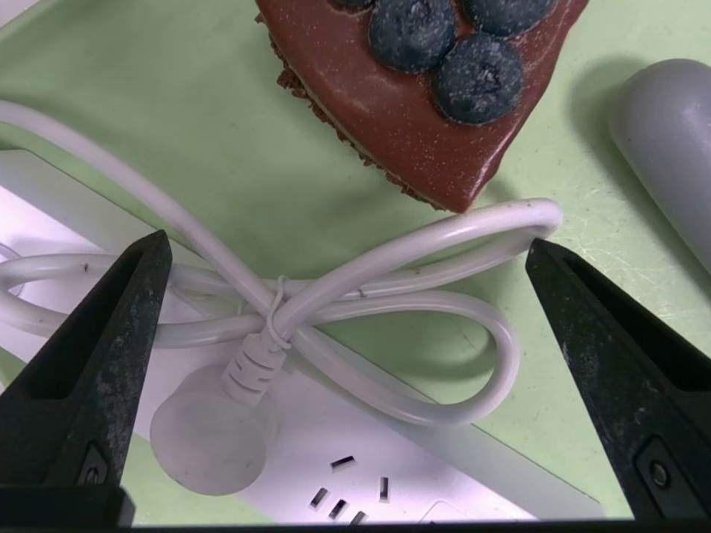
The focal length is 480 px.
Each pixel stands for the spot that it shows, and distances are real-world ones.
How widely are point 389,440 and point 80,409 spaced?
0.081 meters

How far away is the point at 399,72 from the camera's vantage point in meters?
0.092

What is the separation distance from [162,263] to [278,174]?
0.159 feet

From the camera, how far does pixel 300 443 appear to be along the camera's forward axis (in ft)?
0.425

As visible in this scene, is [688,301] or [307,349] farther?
[688,301]

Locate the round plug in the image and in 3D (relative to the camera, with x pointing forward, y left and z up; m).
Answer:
(208, 432), at (0.114, 0.036, -0.041)

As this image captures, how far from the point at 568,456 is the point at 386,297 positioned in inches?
3.17

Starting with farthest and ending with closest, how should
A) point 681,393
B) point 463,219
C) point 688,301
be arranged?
point 688,301 → point 463,219 → point 681,393

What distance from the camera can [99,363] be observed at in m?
0.076

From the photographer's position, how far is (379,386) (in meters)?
0.124

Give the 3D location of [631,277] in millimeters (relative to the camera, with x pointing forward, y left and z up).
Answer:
(140, -77, -3)

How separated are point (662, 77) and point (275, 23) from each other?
0.281 ft

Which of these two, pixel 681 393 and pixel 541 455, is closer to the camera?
pixel 681 393

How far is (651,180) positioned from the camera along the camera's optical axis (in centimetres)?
12.1

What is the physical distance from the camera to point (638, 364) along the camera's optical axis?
83 mm

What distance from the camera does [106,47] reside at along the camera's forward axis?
143mm

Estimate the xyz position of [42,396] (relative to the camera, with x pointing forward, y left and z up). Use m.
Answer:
(0.072, 0.050, -0.021)

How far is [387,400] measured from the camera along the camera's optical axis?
124mm
